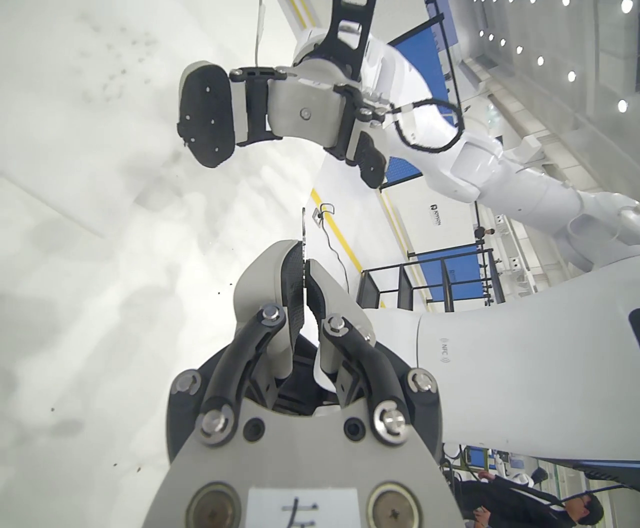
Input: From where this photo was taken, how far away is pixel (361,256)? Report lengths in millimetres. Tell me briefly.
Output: From the viewpoint of this photo, pixel (361,256) is 2611 mm away.
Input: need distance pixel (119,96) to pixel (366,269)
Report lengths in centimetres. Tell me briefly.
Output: The vector from pixel (119,96) to pixel (366,269) has a length of 257.2 cm.
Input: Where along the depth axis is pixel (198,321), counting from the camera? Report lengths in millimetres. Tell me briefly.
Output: The camera is separated from pixel (198,321) by 251 mm.
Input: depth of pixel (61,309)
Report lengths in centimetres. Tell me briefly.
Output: The distance between the lens and pixel (61,309) is 15.9 cm.
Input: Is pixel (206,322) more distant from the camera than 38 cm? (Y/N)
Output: N
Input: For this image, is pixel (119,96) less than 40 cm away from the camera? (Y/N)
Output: Y
